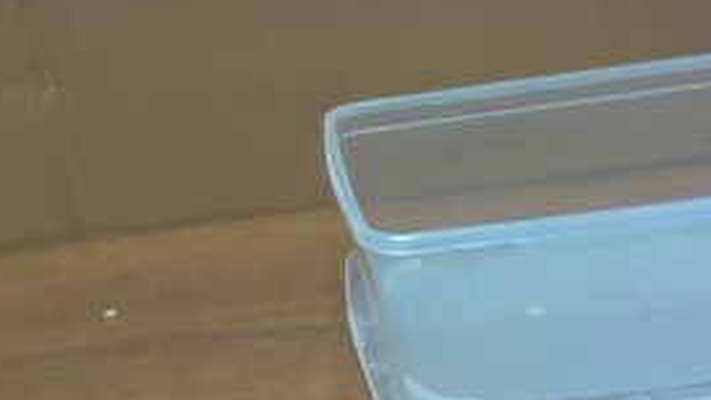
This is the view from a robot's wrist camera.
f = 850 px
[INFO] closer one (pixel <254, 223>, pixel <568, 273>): Pixel <568, 273>
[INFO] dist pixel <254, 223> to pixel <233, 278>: 8.4 centimetres
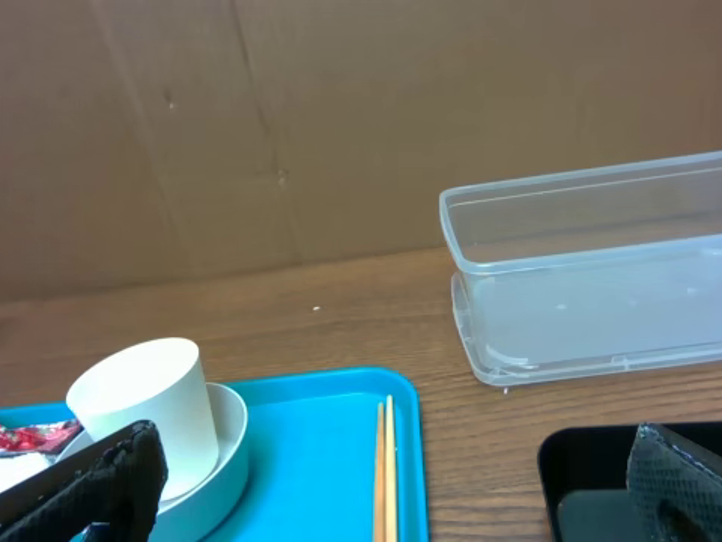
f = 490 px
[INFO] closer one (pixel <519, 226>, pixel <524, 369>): Pixel <524, 369>
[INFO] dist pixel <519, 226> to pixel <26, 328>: 60.7 centimetres
